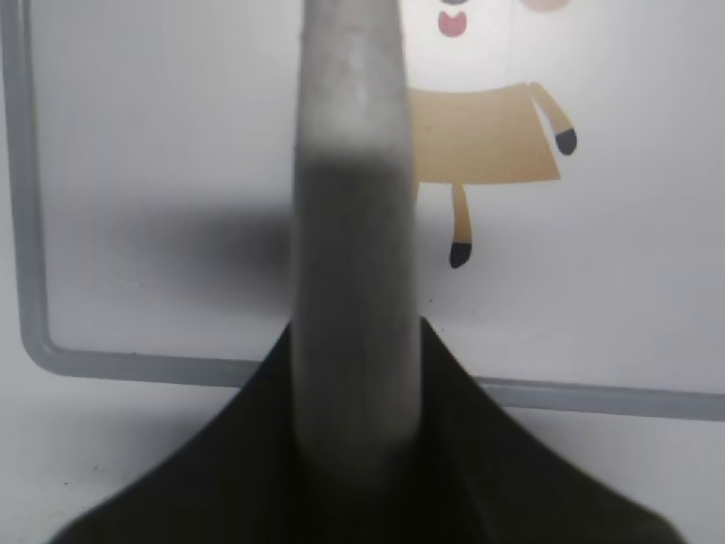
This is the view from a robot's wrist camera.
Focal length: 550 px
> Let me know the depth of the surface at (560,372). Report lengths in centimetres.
14.7 centimetres
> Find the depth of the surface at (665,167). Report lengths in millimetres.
134 millimetres
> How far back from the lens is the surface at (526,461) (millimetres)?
71 millimetres
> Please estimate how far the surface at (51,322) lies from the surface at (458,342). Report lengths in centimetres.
11.3 centimetres
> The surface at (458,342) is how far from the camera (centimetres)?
14.8 centimetres
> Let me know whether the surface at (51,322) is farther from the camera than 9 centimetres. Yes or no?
yes
